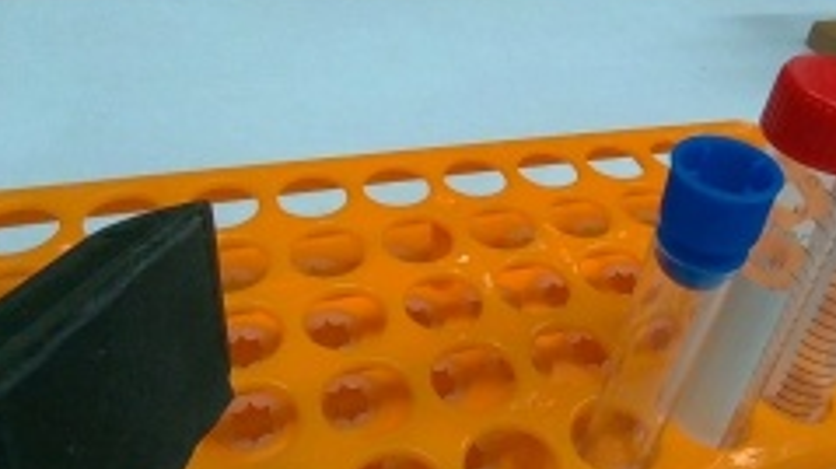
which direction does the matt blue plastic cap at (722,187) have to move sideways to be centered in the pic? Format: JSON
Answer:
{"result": "left"}
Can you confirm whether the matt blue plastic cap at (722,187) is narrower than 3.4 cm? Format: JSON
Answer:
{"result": true}
